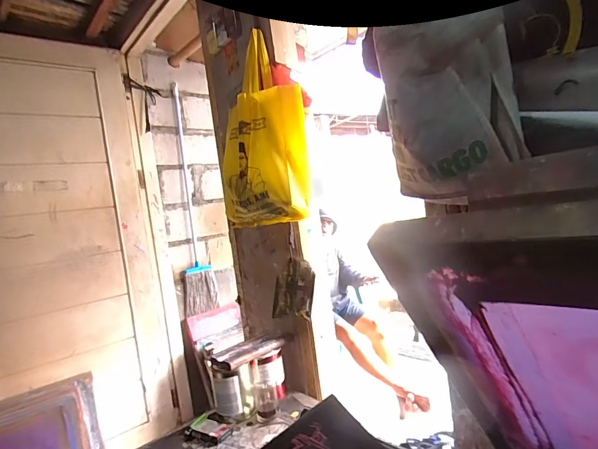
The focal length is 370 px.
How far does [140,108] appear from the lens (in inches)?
76.32

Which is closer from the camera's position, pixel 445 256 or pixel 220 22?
pixel 445 256

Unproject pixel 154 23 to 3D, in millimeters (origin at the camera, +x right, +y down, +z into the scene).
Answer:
(-725, -1007, 1853)

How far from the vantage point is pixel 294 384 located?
112.4 cm

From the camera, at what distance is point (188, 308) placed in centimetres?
204.5

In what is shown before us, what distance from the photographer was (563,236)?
0.224 metres

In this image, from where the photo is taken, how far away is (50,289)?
1.578 m

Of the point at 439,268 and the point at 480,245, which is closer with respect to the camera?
the point at 480,245

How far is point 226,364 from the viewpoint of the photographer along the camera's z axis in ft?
3.205

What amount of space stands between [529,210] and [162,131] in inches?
81.82

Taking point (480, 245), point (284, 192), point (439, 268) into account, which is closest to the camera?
point (480, 245)

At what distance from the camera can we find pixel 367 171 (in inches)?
102.94

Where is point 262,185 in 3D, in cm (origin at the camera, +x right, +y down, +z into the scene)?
(-9.3, -9.9, 93.8)

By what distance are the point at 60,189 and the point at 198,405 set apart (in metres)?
1.268

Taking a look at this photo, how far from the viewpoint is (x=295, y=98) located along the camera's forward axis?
942mm

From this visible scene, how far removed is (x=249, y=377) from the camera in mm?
998

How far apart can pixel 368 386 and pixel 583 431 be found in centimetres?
171.1

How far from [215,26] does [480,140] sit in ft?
3.295

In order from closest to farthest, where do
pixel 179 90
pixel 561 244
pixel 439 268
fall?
1. pixel 561 244
2. pixel 439 268
3. pixel 179 90

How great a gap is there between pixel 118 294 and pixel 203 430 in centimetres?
102.3

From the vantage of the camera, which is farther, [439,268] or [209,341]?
[209,341]

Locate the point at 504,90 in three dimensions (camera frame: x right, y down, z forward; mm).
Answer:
(274, -179, 493)

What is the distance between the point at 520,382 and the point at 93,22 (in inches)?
82.55
